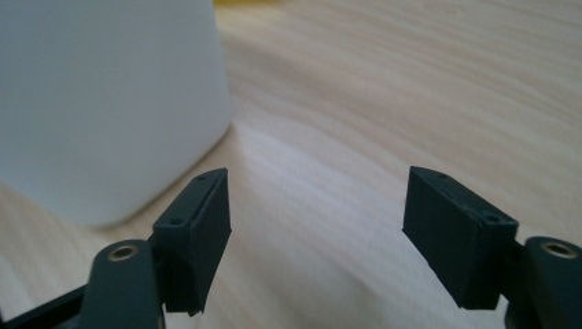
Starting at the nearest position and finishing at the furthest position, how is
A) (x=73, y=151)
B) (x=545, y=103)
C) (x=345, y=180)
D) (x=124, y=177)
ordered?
(x=73, y=151)
(x=124, y=177)
(x=345, y=180)
(x=545, y=103)

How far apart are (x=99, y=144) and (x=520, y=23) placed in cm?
31.0

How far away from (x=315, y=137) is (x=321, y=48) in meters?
0.090

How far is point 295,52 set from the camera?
0.226 meters

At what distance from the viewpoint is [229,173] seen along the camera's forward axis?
0.164m

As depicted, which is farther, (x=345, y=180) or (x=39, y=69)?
(x=345, y=180)

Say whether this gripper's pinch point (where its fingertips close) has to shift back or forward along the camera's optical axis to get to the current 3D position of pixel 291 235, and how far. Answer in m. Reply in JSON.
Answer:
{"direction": "forward", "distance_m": 0.030}

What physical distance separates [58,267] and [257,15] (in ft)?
0.758

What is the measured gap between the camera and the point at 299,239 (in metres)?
0.141

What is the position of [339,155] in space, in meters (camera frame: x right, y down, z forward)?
(0.028, -0.005, 0.169)

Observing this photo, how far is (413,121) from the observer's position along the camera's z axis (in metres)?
0.183

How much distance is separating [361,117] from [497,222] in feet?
0.416

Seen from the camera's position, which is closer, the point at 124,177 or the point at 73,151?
the point at 73,151

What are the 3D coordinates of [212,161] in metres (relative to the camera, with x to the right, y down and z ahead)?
(-0.044, -0.002, 0.169)

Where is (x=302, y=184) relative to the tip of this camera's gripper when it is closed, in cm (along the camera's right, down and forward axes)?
(-0.2, 0.4, 4.6)

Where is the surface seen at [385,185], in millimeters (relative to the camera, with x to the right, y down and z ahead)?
(50, 11, 157)

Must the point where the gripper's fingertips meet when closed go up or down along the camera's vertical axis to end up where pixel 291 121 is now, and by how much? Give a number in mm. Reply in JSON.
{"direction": "up", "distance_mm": 33}

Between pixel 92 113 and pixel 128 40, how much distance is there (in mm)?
29

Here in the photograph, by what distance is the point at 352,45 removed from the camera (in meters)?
0.229

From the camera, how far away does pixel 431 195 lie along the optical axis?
0.279 feet

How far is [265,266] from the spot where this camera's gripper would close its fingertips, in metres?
0.049

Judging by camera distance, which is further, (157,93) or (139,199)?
(139,199)

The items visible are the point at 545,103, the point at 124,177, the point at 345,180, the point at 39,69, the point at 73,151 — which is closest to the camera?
the point at 39,69

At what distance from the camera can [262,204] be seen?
0.498 feet

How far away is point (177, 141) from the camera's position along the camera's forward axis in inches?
5.78

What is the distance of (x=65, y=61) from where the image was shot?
3.72 inches

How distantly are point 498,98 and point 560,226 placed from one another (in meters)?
0.089
